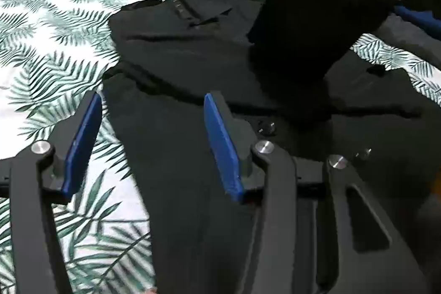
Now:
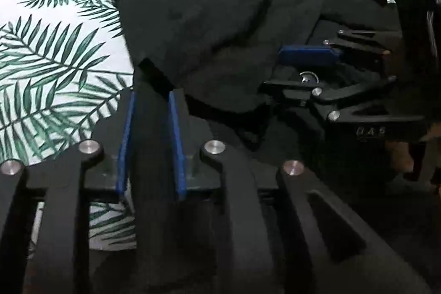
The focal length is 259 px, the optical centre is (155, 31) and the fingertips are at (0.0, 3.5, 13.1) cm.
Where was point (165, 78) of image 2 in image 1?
[179, 224]
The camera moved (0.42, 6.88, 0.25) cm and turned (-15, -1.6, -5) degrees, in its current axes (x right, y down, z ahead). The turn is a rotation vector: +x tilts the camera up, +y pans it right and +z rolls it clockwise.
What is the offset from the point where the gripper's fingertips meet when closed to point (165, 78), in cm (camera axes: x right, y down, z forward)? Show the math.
Same point in image 1: (179, 224)
Lens distortion: too large to triangulate
Estimated depth: about 15.5 cm
Right of the camera = (x - centre x) * depth / focal length = (165 - 155) * 15.5 / 259 = 0.6 cm
Down from the camera = (y - centre y) * depth / focal length = (78 - 31) * 15.5 / 259 = 2.8 cm
Offset = (right, down, depth) - fingertips = (0.6, 2.8, 15.5) - (0.0, 3.5, 13.1) = (0.6, -0.7, 2.4) cm
Between the fingers? no
